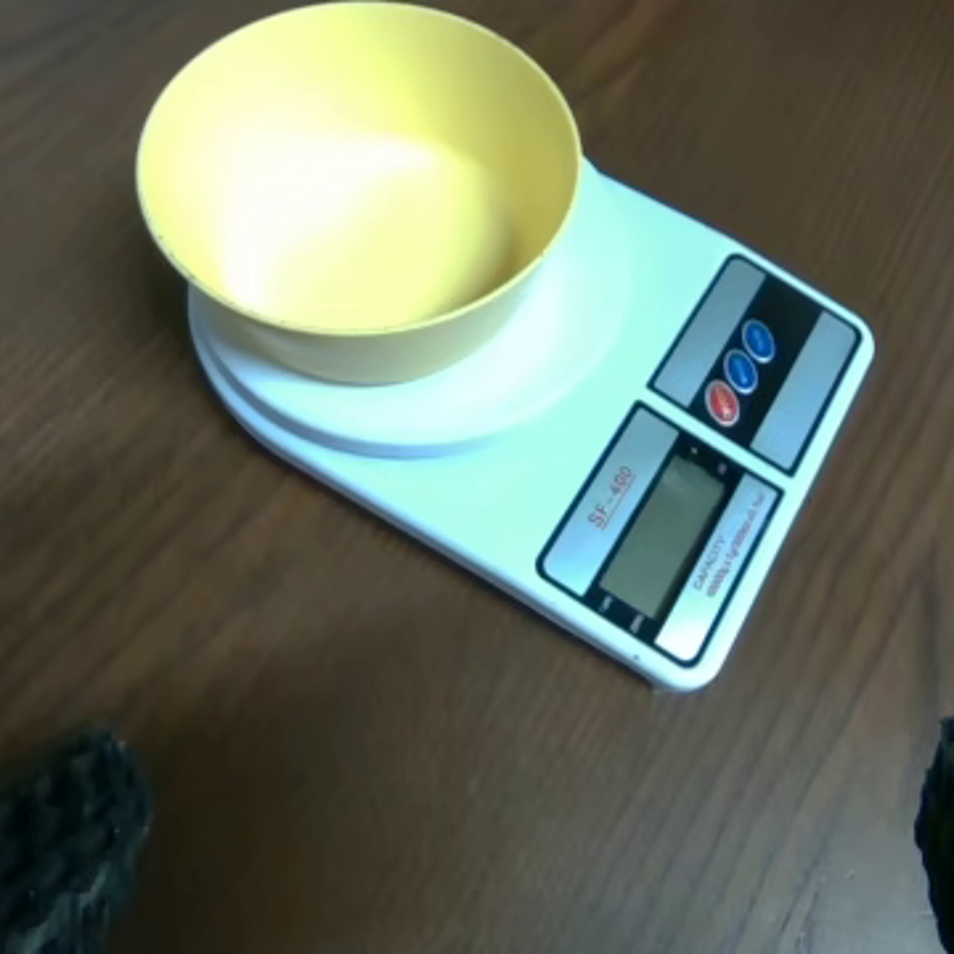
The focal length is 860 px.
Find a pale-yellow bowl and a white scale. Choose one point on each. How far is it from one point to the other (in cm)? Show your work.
Pale-yellow bowl: at (361, 160), depth ≈ 28.2 cm
White scale: at (597, 462), depth ≈ 26.6 cm
Difference in the image plane ≈ 12.6 cm
Depth difference = 28.2 - 26.6 = 1.6 cm
Straight-line distance = √(difference in the image plane² + depth difference²) = √(12.6² + 1.6²) = 12.7 cm
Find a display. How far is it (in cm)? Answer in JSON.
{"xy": [669, 528], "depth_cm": 26.2}
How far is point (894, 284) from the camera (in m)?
0.334
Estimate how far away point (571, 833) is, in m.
0.240
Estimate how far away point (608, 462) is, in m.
0.267
